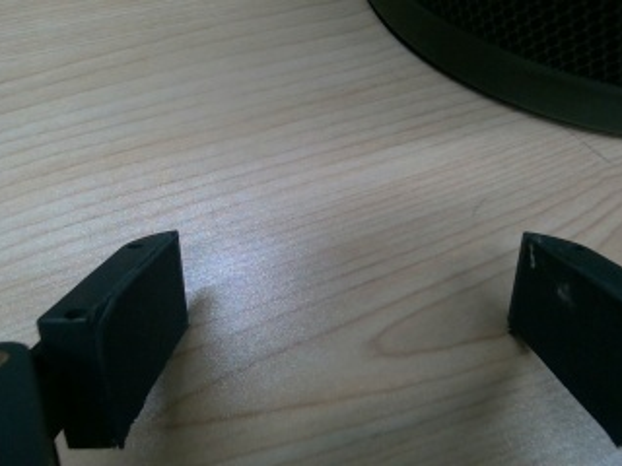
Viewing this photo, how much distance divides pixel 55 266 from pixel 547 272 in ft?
0.38

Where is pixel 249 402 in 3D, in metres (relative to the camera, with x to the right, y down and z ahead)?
(-0.014, 0.038, 0.093)

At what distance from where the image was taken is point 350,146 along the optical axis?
0.421 ft

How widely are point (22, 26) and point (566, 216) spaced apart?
196 mm

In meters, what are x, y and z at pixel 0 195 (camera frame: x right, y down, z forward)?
(-0.089, -0.011, 0.119)

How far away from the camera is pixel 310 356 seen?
3.87 inches

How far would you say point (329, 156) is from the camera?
126 millimetres

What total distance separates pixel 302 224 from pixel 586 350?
0.07 m

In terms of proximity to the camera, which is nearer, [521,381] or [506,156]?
[521,381]

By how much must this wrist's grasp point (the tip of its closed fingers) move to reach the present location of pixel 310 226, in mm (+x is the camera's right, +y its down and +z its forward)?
(-8, -10, 1)

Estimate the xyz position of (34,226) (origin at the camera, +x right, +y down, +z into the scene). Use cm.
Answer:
(-7.6, -0.2, 11.4)

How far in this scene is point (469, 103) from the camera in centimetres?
13.7

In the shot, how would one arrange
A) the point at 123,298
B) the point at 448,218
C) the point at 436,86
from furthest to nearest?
the point at 436,86, the point at 448,218, the point at 123,298

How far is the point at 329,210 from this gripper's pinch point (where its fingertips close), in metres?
0.01

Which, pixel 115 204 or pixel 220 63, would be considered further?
pixel 220 63

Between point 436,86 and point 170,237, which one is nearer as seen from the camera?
point 170,237

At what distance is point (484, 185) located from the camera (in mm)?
122

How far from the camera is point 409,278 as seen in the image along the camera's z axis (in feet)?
0.35

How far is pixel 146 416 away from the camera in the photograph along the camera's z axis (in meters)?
0.09

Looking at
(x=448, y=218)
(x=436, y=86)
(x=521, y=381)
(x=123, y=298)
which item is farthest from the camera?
(x=436, y=86)

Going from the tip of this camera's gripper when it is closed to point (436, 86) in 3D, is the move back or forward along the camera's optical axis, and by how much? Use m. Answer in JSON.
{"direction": "forward", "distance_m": 0.027}

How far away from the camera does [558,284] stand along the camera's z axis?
76mm

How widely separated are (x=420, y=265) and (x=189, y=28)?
120 mm

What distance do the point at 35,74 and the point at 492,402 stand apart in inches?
6.69

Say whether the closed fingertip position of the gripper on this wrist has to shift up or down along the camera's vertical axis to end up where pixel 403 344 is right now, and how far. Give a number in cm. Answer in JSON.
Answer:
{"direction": "down", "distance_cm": 1.9}

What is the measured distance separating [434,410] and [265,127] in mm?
92

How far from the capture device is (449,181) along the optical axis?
0.401ft
